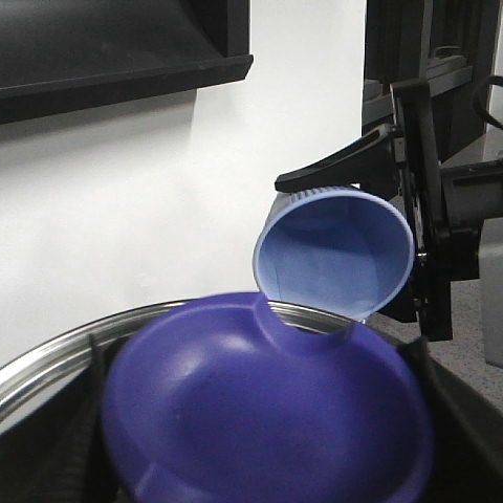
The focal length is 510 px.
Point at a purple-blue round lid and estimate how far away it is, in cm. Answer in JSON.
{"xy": [234, 406], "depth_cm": 9.7}
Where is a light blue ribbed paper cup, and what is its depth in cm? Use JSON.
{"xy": [334, 248], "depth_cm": 31.6}
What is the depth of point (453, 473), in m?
0.082
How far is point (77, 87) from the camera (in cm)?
35.5
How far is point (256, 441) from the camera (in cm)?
9.1
